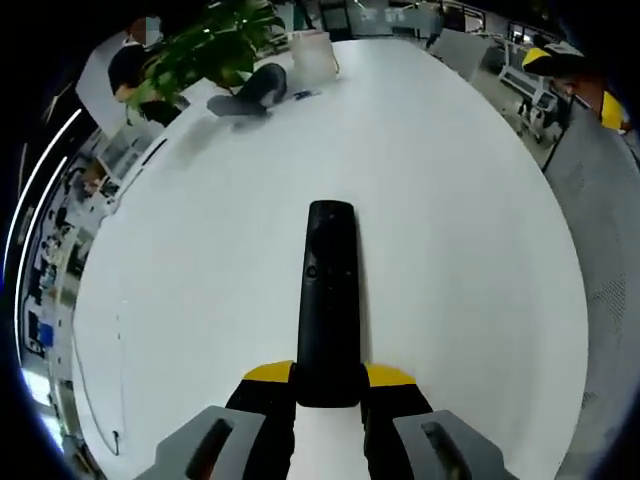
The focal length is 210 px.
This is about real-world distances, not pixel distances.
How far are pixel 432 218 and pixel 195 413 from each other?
291mm

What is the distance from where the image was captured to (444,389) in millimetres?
112

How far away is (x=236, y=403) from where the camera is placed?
61 millimetres

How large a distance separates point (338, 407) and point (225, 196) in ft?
0.825

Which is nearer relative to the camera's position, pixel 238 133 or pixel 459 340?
pixel 459 340

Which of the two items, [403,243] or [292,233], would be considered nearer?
[403,243]

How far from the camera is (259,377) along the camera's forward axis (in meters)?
0.081

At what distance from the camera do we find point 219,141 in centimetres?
31.5

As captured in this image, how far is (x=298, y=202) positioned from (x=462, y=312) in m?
0.176

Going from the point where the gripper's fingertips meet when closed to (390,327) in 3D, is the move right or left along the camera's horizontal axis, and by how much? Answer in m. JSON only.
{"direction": "right", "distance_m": 0.045}

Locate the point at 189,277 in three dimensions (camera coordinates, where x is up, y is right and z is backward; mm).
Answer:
(-22, -156, -195)

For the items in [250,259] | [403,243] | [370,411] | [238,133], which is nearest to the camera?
[370,411]

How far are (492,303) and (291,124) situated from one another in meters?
0.342

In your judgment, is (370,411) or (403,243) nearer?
(370,411)

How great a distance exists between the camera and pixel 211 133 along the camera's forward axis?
34.9 centimetres

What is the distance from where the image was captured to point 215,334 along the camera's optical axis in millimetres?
163

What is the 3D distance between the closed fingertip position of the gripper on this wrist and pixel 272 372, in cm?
4.5

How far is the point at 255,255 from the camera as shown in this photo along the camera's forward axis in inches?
7.39

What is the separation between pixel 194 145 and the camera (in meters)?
0.348

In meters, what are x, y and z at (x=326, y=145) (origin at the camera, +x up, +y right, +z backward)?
(0.138, -0.006, -0.235)

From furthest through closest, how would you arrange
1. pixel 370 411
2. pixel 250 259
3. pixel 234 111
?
pixel 234 111, pixel 250 259, pixel 370 411

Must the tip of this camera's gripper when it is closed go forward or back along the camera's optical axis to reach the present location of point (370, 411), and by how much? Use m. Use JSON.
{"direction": "back", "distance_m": 0.063}

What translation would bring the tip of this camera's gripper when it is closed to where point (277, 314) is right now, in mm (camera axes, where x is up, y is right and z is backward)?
(5, -40, -36)

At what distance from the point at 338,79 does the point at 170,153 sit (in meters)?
0.454

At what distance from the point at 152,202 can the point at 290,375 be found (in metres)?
0.424

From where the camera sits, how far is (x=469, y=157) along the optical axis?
19.0cm

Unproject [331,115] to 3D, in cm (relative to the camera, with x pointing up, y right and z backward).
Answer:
(21.4, 0.1, -26.9)
